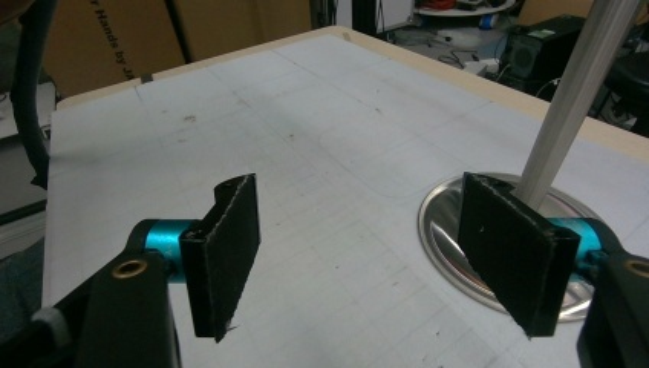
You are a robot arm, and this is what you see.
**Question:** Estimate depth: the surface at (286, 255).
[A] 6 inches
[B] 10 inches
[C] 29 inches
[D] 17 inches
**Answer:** [B]

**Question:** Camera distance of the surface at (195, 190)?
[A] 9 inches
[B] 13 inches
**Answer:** [B]

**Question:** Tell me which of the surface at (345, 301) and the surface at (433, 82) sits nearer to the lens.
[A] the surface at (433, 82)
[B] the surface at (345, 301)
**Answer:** [B]

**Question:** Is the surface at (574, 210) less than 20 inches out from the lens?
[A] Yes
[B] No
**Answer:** [A]

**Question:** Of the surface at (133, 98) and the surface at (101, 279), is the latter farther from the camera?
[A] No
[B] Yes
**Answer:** [A]

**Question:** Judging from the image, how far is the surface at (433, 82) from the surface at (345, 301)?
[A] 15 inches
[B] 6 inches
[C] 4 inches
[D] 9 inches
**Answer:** [A]

